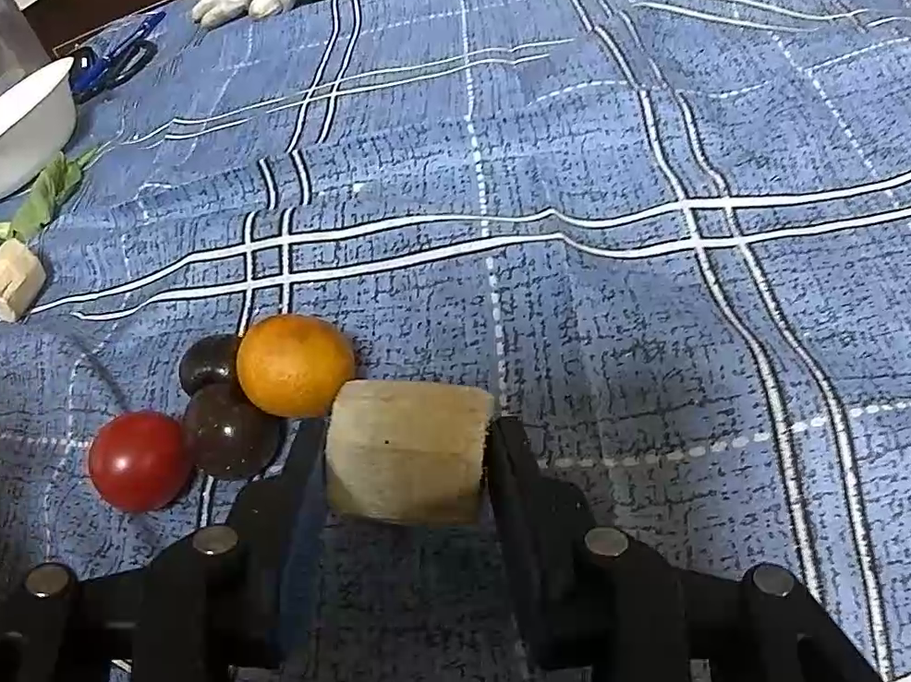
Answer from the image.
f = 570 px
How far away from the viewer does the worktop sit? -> roughly 18.5 centimeters
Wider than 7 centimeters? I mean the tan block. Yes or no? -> no
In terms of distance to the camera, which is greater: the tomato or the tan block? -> the tomato
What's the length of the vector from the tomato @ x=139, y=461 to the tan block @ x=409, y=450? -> roughly 8.4 centimeters
